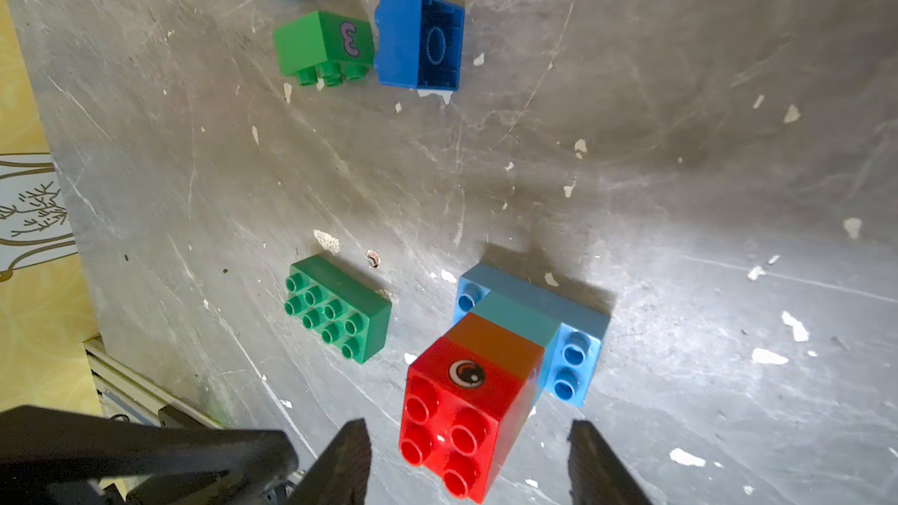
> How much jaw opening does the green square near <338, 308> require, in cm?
Around 3.8 cm
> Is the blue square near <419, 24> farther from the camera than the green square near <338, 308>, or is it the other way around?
The green square
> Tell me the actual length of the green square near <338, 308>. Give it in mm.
Around 66 mm
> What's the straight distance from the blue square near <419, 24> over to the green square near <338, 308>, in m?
Around 0.144 m
